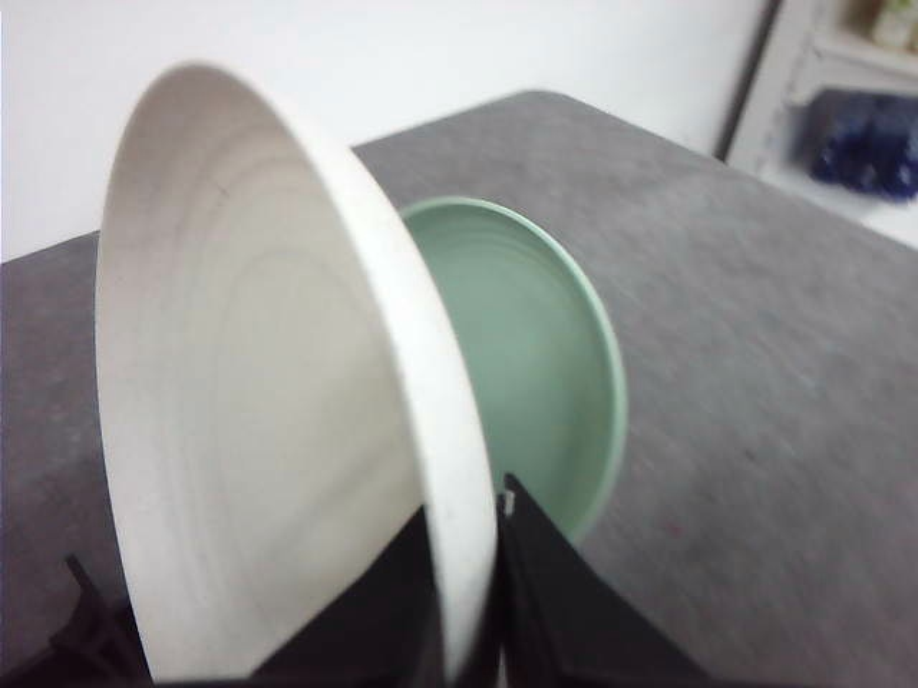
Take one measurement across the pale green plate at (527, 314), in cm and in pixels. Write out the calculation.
Actual size ≈ 16.1 cm
Edges: (483, 201), (592, 521)
Size in the image = √((592 - 483)² + (521 - 201)²) = 338 px
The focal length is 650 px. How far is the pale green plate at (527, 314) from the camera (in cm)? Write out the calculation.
Distance from the camera = focal length · actual size / size in the image = 650 · 16.1 / 338 = 31.0 cm
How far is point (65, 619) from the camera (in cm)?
34.5
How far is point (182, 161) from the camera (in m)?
0.17
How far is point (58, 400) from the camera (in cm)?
45.2
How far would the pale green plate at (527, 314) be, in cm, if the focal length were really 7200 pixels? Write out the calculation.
Distance from the camera = focal length · actual size / size in the image = 7200 · 16.1 / 338 = 343.0 cm
